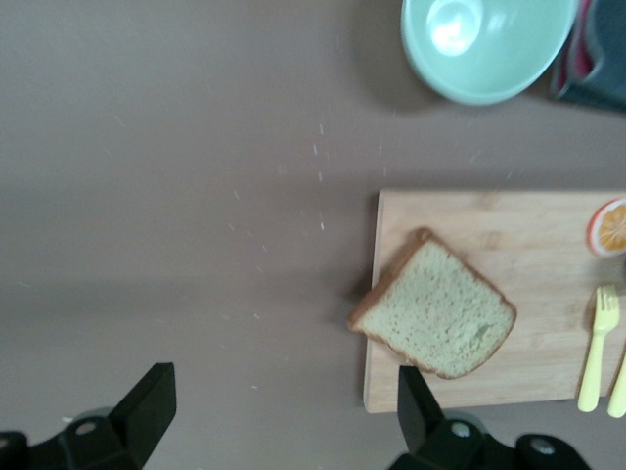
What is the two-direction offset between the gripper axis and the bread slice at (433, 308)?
12.2 cm to the right, 2.8 cm down
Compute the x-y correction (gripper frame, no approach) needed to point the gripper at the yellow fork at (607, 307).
31.1 cm to the right, 3.8 cm down
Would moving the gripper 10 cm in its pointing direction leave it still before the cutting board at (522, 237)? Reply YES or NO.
YES
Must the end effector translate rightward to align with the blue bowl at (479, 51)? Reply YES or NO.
YES
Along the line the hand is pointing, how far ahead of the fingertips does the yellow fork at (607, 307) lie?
21.2 cm
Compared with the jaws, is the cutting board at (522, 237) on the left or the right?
right
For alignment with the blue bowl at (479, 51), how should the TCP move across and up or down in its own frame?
14.2 cm to the right, 18.9 cm up
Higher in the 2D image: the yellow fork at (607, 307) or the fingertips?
the yellow fork at (607, 307)
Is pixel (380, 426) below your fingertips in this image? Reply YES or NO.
YES
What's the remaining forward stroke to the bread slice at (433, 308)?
18.2 cm
